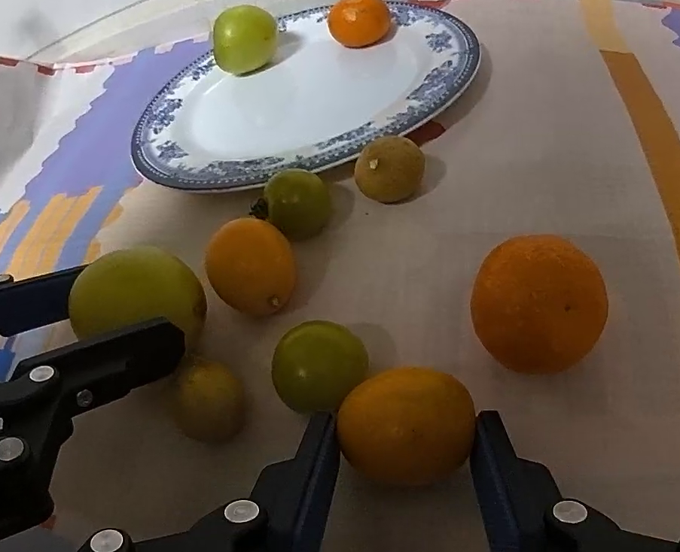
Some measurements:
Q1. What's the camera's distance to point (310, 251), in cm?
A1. 18.5 cm

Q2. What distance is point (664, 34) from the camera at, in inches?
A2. 9.4 in

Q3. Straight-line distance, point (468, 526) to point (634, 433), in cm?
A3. 5.7 cm

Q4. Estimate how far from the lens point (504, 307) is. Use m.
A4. 0.117 m

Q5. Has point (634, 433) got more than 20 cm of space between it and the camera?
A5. no

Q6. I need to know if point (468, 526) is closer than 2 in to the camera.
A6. no

